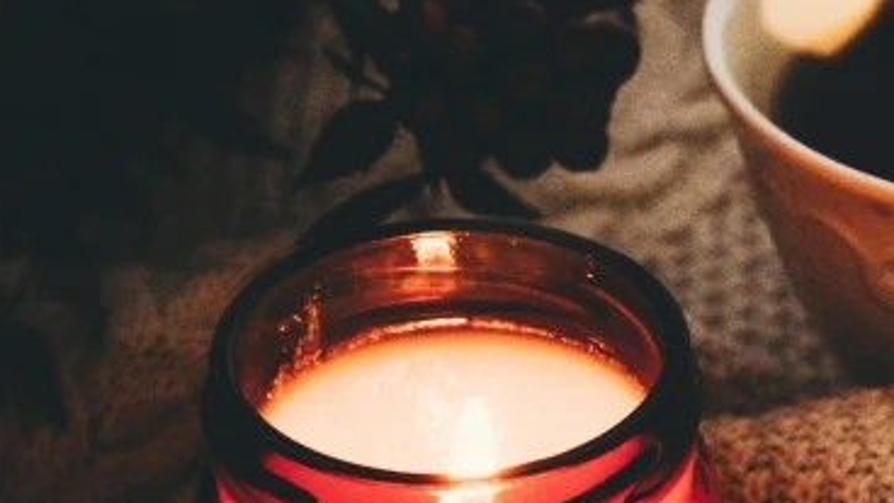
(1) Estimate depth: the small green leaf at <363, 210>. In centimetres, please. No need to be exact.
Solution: 42 centimetres.
